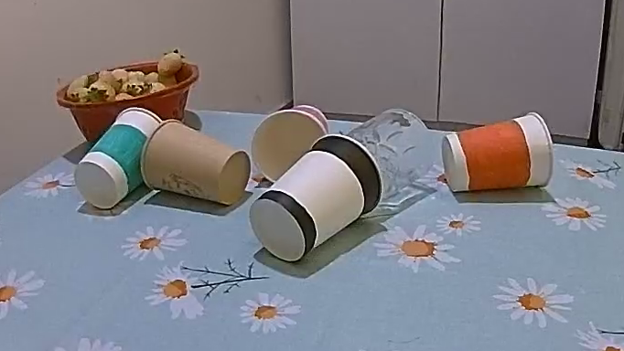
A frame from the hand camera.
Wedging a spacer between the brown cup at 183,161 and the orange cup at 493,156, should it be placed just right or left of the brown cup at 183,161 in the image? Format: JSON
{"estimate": "right"}

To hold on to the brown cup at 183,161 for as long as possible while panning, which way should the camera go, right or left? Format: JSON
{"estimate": "left"}

